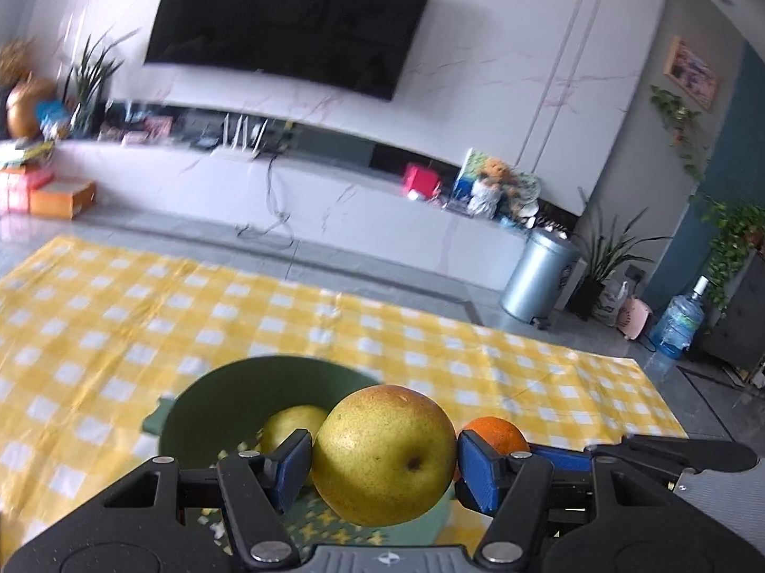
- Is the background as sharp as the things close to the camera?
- No, it's a bit blurry.
- Could you tell me whether the large yellow-green pear at (384, 456) would fit into a gap 10 centimetres wide? Reply YES or NO.
- YES
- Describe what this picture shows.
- A black gripper holds a round yellow-green fruit over a green bowl on a yellow and white checked tablecloth, with a living room and a wall-mounted TV behind.
